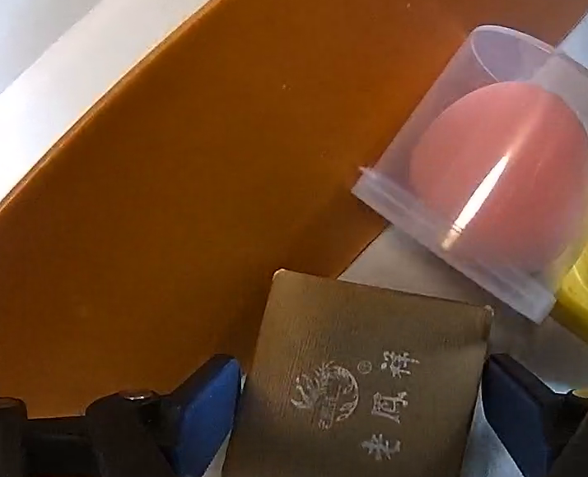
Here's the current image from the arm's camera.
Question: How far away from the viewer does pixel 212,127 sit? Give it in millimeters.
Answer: About 125 millimeters.

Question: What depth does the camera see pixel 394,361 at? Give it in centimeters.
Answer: About 12.4 centimeters.

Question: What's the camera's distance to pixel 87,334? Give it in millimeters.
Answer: About 135 millimeters.

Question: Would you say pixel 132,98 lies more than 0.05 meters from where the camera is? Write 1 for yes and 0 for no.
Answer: 1

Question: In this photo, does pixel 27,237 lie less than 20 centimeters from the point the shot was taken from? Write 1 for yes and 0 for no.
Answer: 1

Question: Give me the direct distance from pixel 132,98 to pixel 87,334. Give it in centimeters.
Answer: About 5.8 centimeters.

